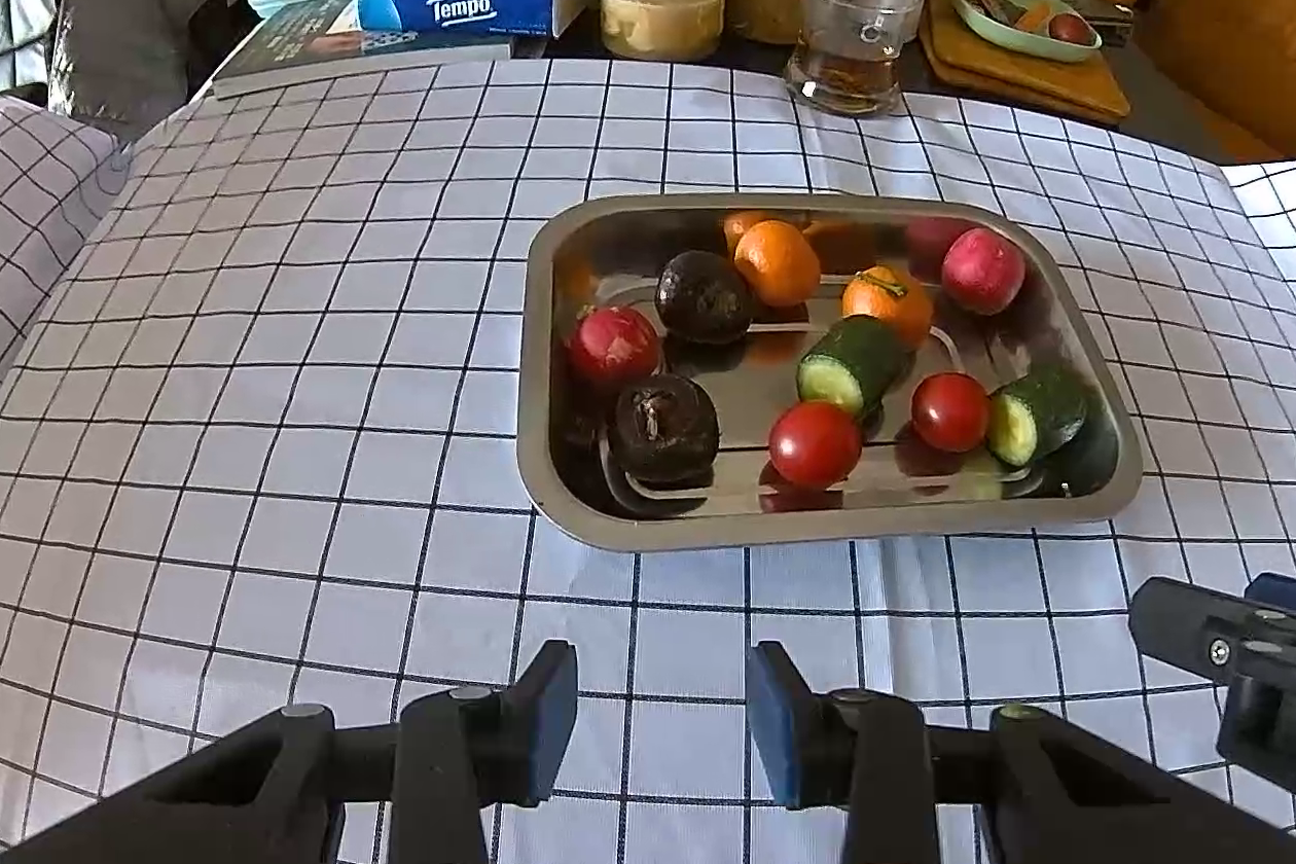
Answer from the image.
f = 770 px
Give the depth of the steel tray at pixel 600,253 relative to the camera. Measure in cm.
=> Roughly 34.8 centimeters.
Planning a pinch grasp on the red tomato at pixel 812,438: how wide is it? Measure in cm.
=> My estimate is 3.6 centimeters.
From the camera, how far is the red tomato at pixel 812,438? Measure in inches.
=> 11.3 inches.
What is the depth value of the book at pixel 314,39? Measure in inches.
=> It's about 19.2 inches away.
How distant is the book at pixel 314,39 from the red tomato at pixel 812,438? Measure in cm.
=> They're about 51.5 centimeters apart.
